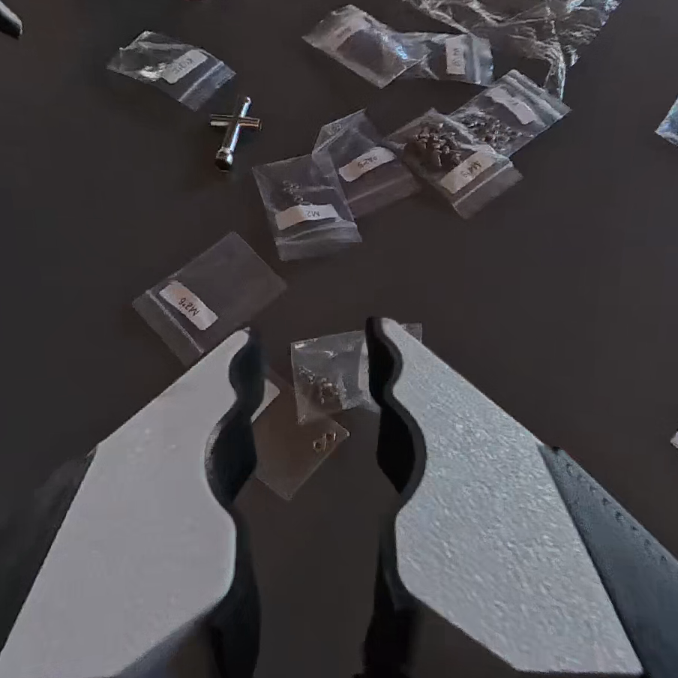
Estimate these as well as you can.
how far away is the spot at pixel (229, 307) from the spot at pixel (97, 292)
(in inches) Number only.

2.4

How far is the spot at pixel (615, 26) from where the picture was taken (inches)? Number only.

14.9

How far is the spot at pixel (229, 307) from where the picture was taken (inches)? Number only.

11.0

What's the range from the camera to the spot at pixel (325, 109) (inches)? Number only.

13.3

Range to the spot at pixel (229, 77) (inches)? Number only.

13.5

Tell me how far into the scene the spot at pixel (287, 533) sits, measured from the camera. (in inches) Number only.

9.2

